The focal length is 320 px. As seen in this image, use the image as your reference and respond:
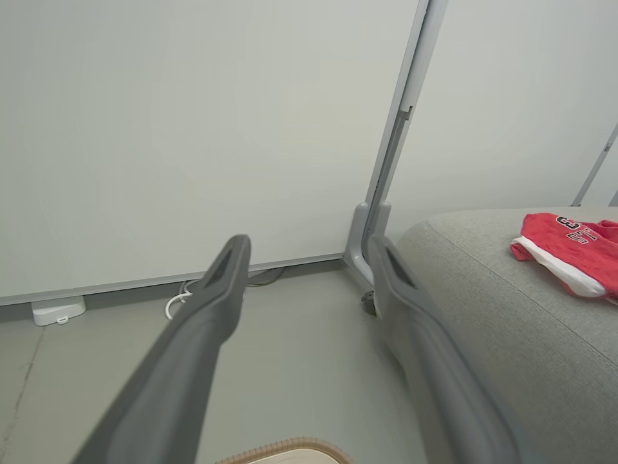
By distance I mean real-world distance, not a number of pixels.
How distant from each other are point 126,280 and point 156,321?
0.109 metres

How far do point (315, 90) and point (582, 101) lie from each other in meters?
0.987

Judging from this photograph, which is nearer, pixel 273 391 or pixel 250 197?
pixel 273 391

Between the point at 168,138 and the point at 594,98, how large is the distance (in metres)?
1.351

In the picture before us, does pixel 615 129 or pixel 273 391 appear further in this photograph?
pixel 615 129

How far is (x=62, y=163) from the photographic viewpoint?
52.6 centimetres

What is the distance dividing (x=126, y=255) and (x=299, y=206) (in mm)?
387

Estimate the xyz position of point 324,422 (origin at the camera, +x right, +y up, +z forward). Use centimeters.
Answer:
(2.8, -34.1, 56.8)

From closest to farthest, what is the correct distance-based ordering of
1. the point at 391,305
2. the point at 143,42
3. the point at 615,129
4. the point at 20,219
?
the point at 391,305, the point at 143,42, the point at 20,219, the point at 615,129

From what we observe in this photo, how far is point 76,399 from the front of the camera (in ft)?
1.762

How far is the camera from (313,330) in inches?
29.65

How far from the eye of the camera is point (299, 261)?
0.865 metres

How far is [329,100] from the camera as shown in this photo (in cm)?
66.3

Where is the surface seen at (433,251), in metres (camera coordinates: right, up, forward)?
(0.215, -0.032, 0.537)

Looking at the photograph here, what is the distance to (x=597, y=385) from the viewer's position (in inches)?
12.69

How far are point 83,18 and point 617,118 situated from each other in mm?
1677

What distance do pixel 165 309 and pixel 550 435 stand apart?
726mm

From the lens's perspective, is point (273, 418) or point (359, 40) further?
point (359, 40)

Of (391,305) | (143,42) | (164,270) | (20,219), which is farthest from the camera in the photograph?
(164,270)

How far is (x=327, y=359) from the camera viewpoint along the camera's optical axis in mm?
688

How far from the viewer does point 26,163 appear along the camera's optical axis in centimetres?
50.5

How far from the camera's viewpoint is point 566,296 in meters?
0.390

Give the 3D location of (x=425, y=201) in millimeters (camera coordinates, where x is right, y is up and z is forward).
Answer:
(356, 95, 949)
